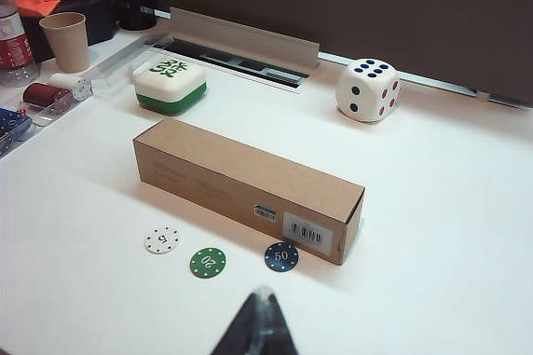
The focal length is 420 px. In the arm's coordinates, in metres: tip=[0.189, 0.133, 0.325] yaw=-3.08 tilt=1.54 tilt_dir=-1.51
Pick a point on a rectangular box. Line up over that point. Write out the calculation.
Rectangular box: at (280, 197)
Where the gripper would land: below the picture
Error right in the picture ≈ -0.011 m
Error up in the picture ≈ 0.289 m
Picture right, in the arm's axes = (cos(yaw), sin(yaw)) = (cos(-3.08), sin(-3.08)) = (-0.998, -0.062)
Picture up, in the arm's axes = (-sin(yaw), cos(yaw)) = (0.062, -0.998)
Move = error right × picture right + error up × picture up = -0.011 × (-0.998, -0.062) + 0.289 × (0.062, -0.998) = (0.029, -0.288) m
Goal = tip + move = (0.189, 0.133) + (0.029, -0.288) = (0.218, -0.155) m
Distance to move = √(0.029² + (-0.288)²) = 0.289 m
Lined up to begin with (within 0.02 m)? 0.289 ≥ 0.02, so no
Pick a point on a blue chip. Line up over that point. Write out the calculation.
Blue chip: at (282, 252)
Where the gripper would land: below the picture
Error right in the picture ≈ -0.006 m
Error up in the picture ≈ 0.269 m
Picture right, in the arm's axes = (cos(yaw), sin(yaw)) = (cos(-3.08), sin(-3.08)) = (-0.998, -0.062)
Picture up, in the arm's axes = (-sin(yaw), cos(yaw)) = (0.062, -0.998)
Move = error right × picture right + error up × picture up = -0.006 × (-0.998, -0.062) + 0.269 × (0.062, -0.998) = (0.023, -0.268) m
Goal = tip + move = (0.189, 0.133) + (0.023, -0.268) = (0.212, -0.135) m
Distance to move = √(0.023² + (-0.268)²) = 0.269 m
Lined up to begin with (within 0.02 m)? 0.269 ≥ 0.02, so no
